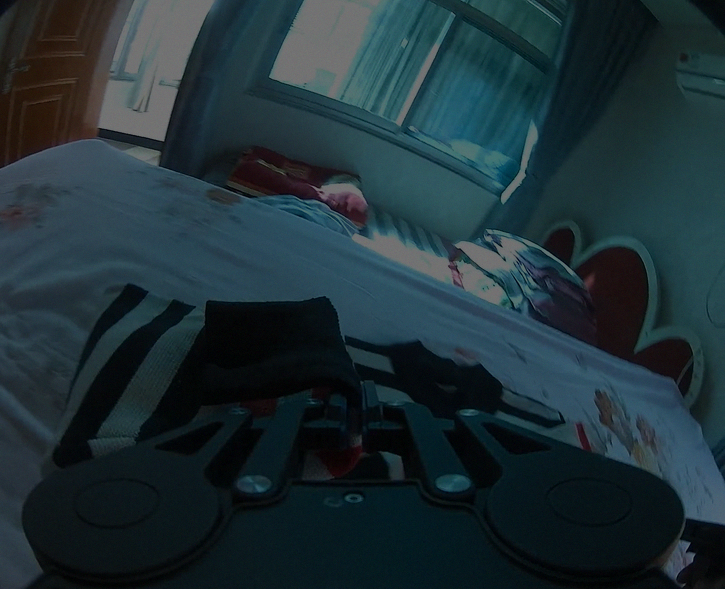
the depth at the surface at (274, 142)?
About 1.61 m.

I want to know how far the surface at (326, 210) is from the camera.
About 1.01 m.

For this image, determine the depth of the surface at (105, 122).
About 2.10 m.

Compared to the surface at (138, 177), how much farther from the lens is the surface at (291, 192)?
About 0.86 m.

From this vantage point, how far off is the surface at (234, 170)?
About 1.23 m.

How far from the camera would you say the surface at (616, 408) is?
About 0.49 m.

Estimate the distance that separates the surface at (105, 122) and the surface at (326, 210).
About 2.84 m.

